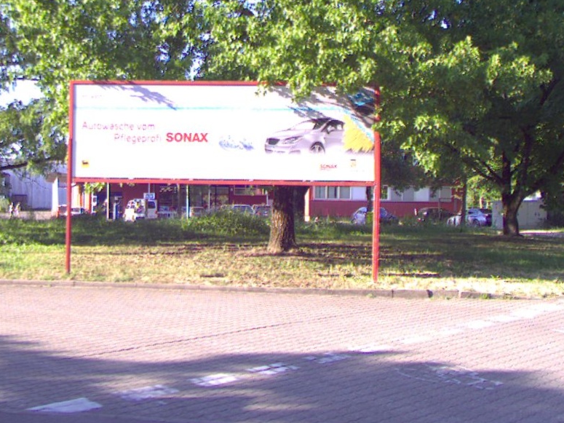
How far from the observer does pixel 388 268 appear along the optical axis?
13746mm

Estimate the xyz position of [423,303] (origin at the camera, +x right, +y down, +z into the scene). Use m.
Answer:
(1.93, 1.24, 10.59)

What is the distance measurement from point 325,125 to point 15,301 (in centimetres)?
571

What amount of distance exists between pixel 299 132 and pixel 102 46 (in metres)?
3.73

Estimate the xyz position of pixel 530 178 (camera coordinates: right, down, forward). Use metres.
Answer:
(7.64, -0.99, 24.22)

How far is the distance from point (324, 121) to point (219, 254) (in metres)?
4.11

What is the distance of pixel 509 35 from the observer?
588 inches

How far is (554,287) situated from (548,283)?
29 cm

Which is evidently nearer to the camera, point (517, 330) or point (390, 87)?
point (517, 330)

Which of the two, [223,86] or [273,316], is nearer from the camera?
[273,316]

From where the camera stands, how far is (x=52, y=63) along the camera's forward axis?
38.6 feet

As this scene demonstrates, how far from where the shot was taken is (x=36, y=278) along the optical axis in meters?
11.1

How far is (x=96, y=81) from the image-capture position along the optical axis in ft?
38.5

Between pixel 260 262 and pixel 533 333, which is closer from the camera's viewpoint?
pixel 533 333

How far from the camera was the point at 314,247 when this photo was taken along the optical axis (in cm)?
1729

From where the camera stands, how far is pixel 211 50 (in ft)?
46.7

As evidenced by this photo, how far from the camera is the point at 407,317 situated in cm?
951

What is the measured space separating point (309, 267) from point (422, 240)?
7.86 m

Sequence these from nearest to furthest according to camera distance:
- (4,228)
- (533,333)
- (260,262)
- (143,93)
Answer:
(533,333), (143,93), (260,262), (4,228)

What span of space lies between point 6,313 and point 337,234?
48.2 ft

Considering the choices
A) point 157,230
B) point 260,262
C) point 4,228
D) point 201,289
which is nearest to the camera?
point 201,289

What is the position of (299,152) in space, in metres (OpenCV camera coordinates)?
(0.25, -0.94, 12.10)

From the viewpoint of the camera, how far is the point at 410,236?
885 inches
